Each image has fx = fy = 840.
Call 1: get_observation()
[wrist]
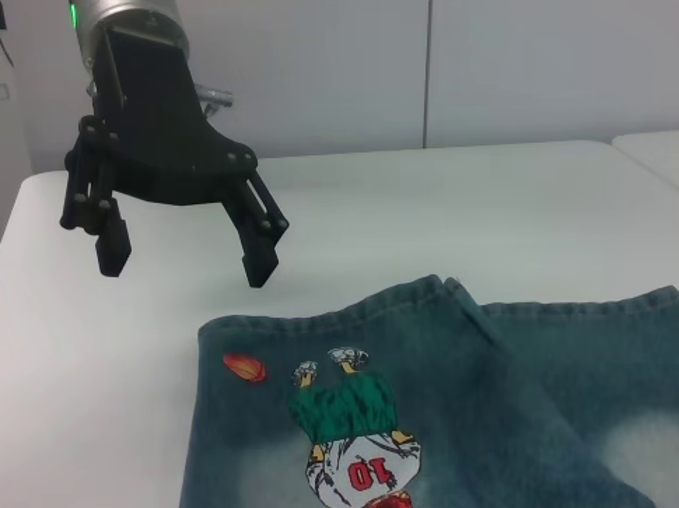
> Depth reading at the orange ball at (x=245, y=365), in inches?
around 20.1 inches
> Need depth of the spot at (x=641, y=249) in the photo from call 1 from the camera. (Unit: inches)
around 25.7 inches
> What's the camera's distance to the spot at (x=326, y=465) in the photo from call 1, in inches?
around 17.0 inches
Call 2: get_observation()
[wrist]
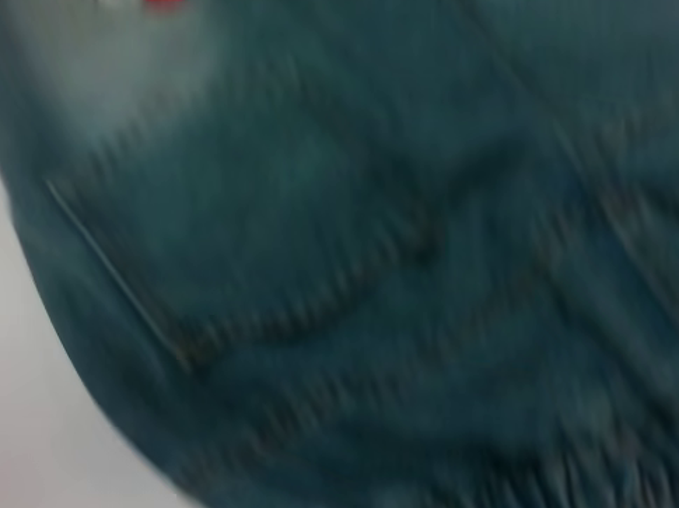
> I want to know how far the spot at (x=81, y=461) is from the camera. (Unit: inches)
around 12.0 inches
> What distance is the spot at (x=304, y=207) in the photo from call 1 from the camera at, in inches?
around 29.1 inches
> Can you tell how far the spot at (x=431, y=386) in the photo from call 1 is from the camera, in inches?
around 19.2 inches
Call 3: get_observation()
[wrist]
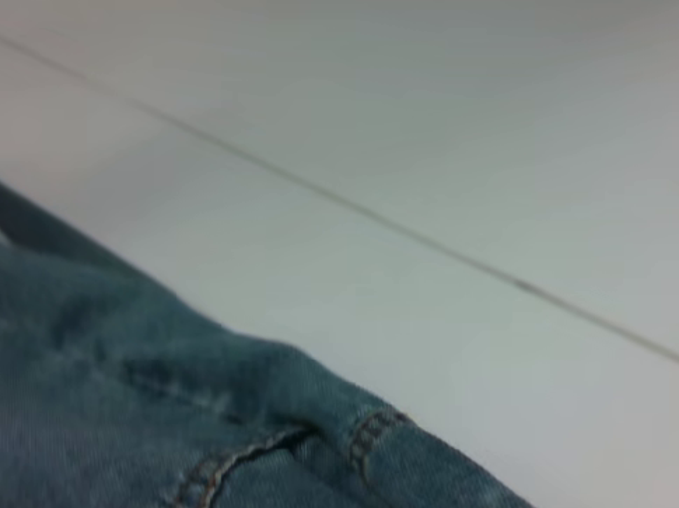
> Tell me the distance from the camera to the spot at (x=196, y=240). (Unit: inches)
around 18.3 inches
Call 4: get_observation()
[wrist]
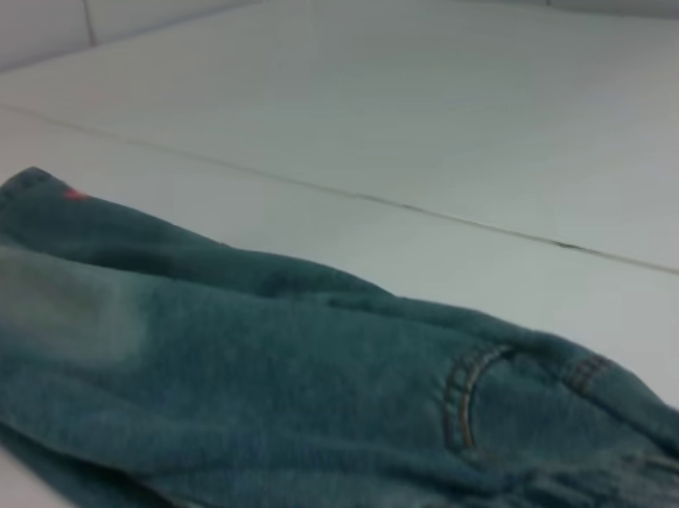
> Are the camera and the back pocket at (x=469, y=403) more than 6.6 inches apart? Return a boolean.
true
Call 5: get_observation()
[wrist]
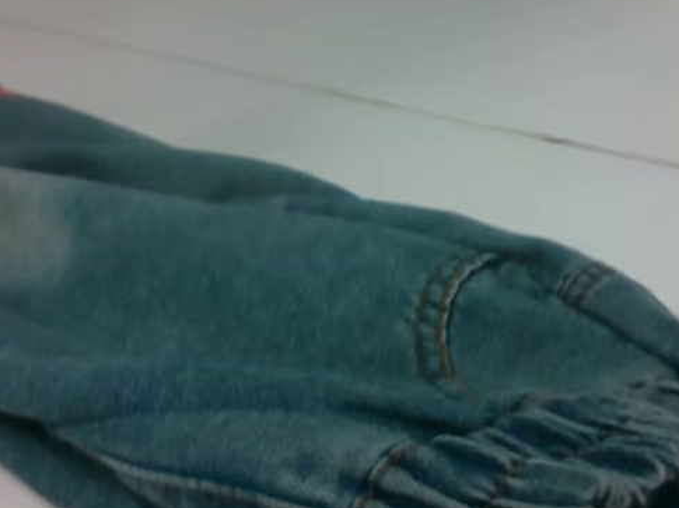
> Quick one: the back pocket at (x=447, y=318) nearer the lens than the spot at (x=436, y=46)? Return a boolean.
true
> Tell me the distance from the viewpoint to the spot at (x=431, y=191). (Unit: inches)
around 15.4 inches
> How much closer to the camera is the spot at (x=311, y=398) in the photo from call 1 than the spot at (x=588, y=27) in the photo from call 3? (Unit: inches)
9.4 inches
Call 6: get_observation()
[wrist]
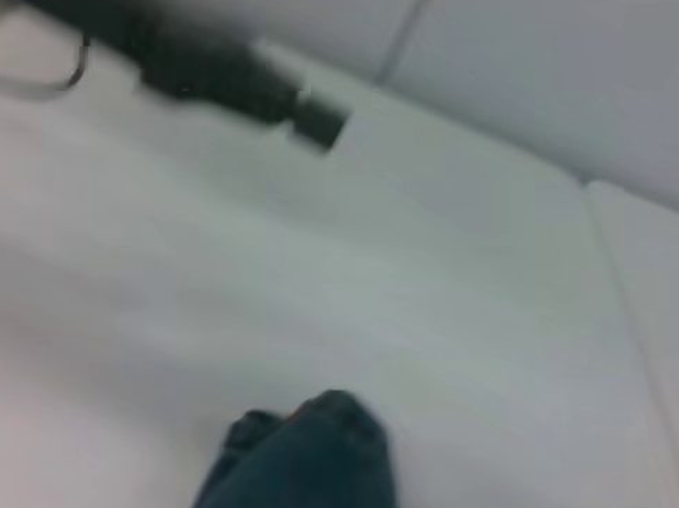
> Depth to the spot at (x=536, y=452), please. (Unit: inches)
around 17.9 inches
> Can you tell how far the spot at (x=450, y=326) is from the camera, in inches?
around 19.8 inches
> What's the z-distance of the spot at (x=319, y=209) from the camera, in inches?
around 21.1 inches
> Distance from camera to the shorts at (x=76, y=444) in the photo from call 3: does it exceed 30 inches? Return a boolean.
false
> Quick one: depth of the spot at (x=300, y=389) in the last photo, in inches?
around 16.5 inches
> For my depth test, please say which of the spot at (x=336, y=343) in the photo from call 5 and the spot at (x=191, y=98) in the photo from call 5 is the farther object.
the spot at (x=191, y=98) in the photo from call 5
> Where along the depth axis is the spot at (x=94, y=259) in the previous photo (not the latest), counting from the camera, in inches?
around 12.8 inches
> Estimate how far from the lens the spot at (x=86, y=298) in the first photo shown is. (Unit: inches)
around 23.5 inches
